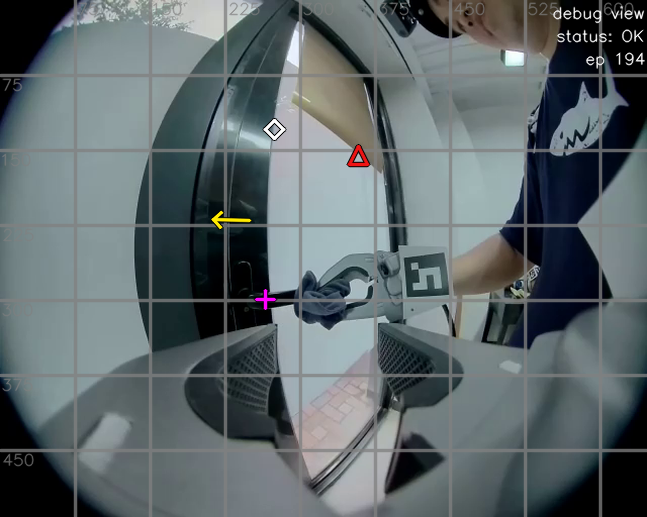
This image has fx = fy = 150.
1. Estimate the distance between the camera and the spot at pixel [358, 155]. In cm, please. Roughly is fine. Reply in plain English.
Roughly 57 cm.
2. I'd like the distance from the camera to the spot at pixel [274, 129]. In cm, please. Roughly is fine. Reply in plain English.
It's roughly 28 cm from the lens.
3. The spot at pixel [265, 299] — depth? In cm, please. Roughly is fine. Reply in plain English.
21 cm, roughly.
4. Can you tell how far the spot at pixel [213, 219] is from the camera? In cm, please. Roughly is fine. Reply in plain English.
Depth: 17 cm.
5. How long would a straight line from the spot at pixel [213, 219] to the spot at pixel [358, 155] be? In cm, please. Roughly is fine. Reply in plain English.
Estimated: 62 cm.
